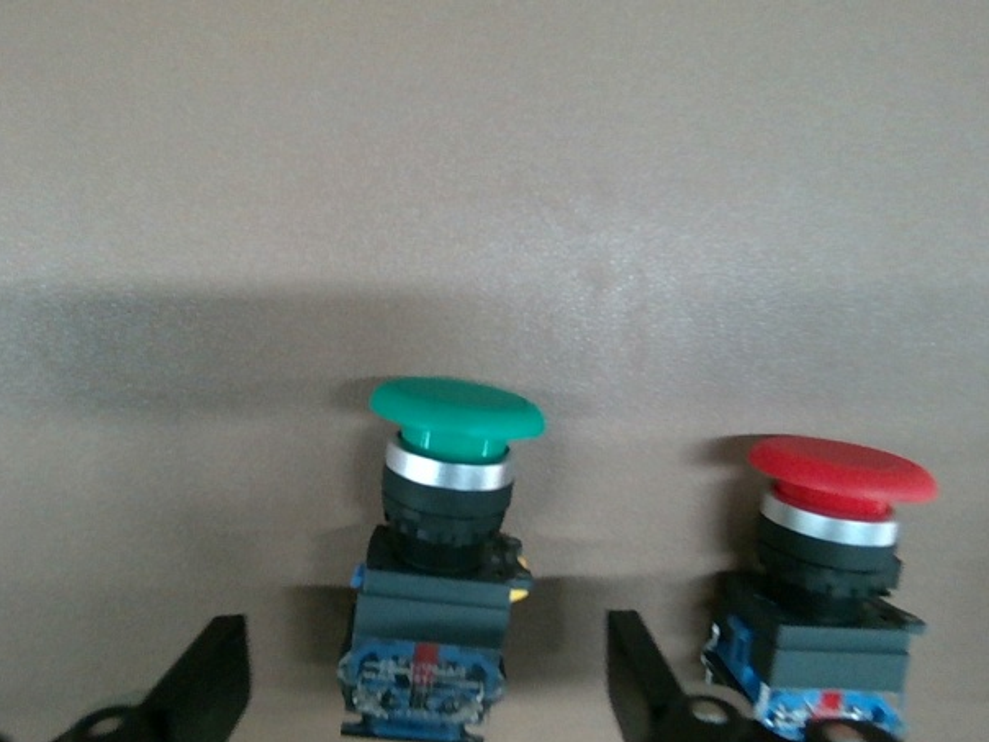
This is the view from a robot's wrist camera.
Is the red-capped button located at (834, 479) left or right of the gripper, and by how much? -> 9.1 cm to the right
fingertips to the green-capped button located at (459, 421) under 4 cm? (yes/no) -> no
